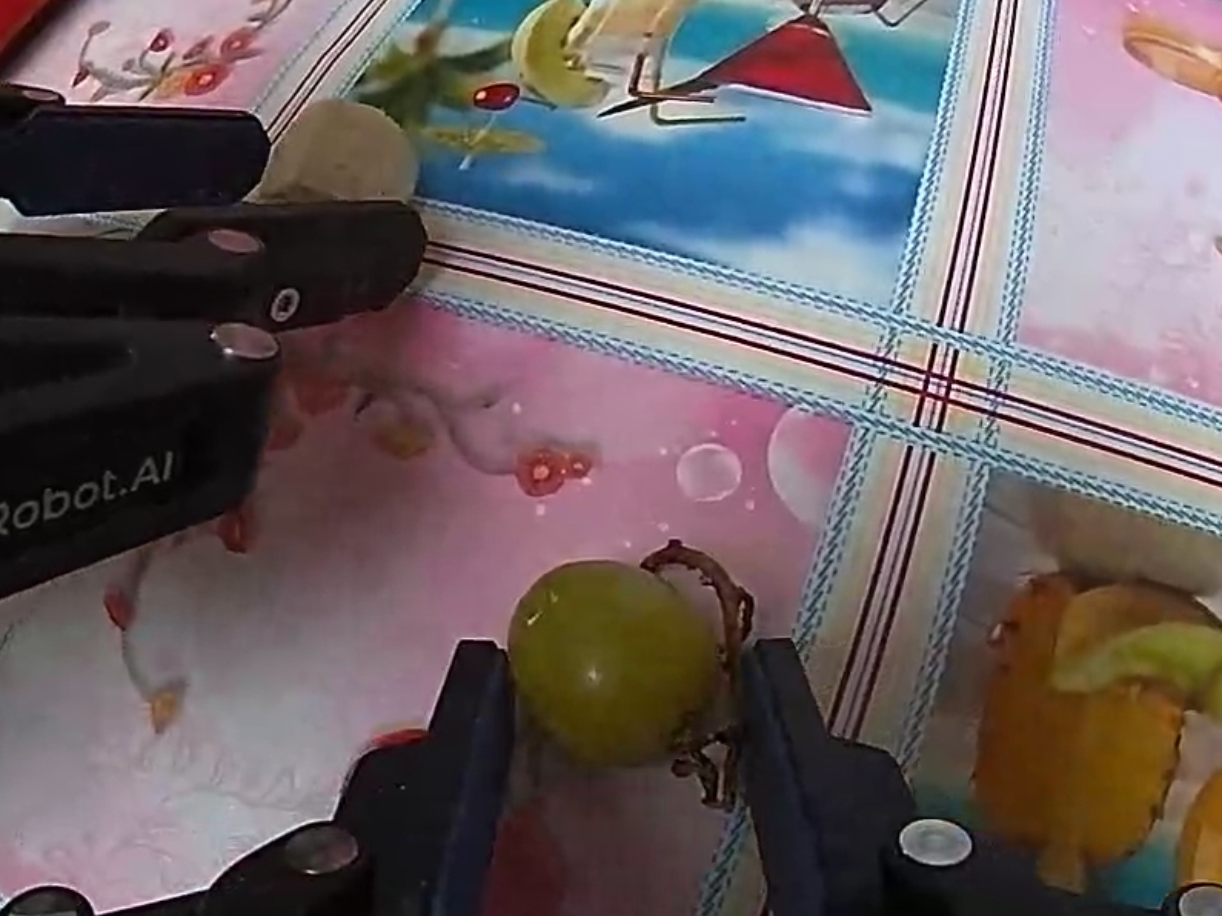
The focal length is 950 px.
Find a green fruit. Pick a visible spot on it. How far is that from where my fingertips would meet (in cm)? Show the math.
Where the fingertips would meet: at (627, 687), depth ≈ 12.9 cm
Green fruit: at (614, 661), depth ≈ 10.8 cm
Forward = object depth − fingertip depth = 10.8 − 12.9 = -2.1 cm
Right of the fingertips ≈ -0.2 cm
Down from the fingertips ≈ -0.9 cm
Total distance = √(forward² + right² + down²) = √((-2.1)² + (-0.2)² + (-0.9)²) = 2.3 cm
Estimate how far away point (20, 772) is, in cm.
12.7
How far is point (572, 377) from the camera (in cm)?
15.4
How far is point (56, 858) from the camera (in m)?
0.120
